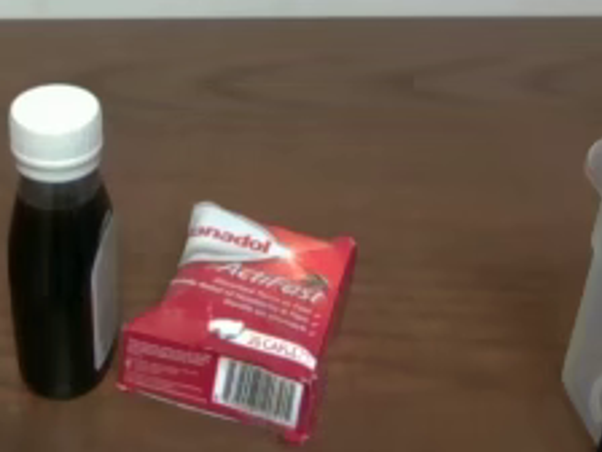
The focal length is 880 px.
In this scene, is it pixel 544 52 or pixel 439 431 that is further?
pixel 544 52

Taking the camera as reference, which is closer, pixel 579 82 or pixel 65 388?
pixel 65 388

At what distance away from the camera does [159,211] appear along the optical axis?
0.421 metres

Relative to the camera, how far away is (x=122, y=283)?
37.5 cm

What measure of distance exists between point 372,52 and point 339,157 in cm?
13.4

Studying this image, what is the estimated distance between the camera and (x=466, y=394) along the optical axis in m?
0.347

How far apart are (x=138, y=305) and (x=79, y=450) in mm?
77

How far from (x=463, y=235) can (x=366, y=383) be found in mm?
112

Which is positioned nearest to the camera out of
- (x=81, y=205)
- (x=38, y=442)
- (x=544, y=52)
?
(x=81, y=205)

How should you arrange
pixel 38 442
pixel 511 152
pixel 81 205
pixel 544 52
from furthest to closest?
pixel 544 52 > pixel 511 152 > pixel 38 442 > pixel 81 205

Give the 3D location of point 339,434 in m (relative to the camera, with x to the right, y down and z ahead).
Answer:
(0.012, 0.073, 0.324)

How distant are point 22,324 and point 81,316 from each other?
21 millimetres

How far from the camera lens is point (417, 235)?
0.425m

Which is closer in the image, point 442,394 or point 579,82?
point 442,394

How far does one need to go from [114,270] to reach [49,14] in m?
0.335

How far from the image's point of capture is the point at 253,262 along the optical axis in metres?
0.336

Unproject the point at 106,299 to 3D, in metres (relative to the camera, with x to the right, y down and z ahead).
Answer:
(-0.071, 0.027, 0.312)

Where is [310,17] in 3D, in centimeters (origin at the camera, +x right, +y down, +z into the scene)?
(0.5, -14.8, 61.9)

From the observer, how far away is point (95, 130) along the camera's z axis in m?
0.271

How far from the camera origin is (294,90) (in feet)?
1.740

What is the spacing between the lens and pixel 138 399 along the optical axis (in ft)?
1.066

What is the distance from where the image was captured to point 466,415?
339 millimetres

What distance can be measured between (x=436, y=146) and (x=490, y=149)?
0.029 meters
